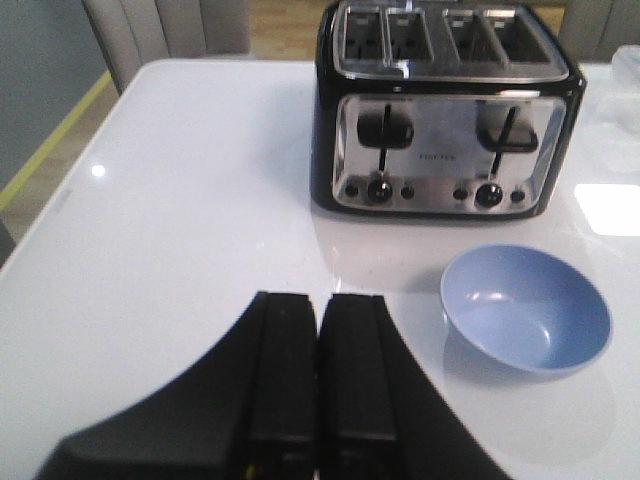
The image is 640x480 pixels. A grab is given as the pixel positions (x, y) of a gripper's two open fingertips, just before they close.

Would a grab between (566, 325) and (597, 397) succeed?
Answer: No

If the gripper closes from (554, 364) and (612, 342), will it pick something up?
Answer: No

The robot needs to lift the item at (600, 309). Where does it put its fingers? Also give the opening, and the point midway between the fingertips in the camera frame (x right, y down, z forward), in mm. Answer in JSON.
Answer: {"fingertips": [[544, 333], [621, 325]], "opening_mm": 69, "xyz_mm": [222, 95, 418]}

